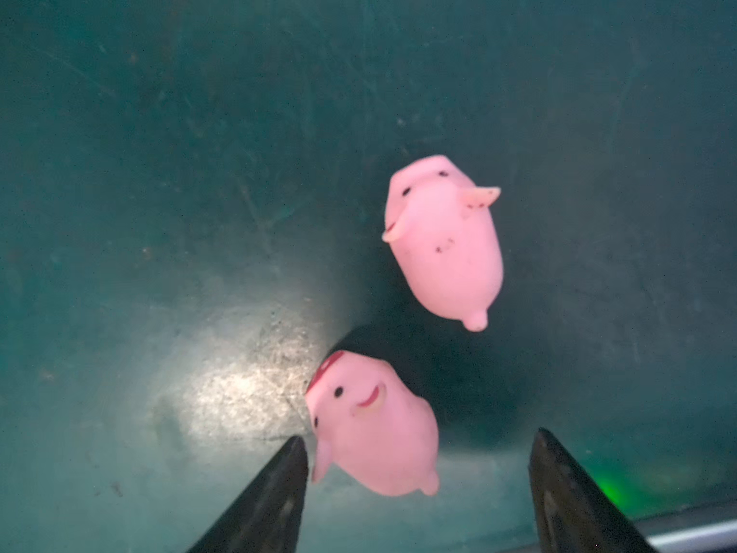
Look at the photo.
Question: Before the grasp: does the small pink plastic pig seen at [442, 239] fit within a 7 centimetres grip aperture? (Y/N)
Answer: Y

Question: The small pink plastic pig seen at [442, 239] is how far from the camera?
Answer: About 8.9 centimetres from the camera.

